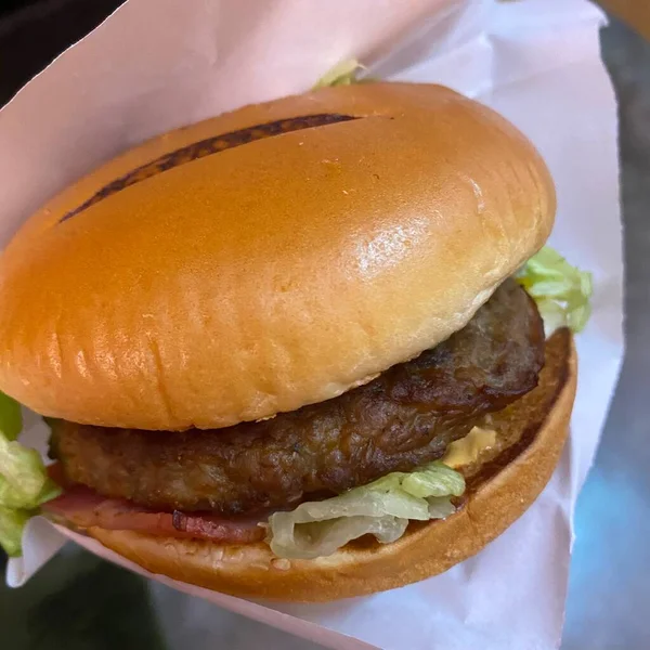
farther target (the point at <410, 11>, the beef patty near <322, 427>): point at <410, 11>
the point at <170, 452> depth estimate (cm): 21.4
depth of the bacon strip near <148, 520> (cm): 21.5
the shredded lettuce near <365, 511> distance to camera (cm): 20.8
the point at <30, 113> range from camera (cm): 22.3
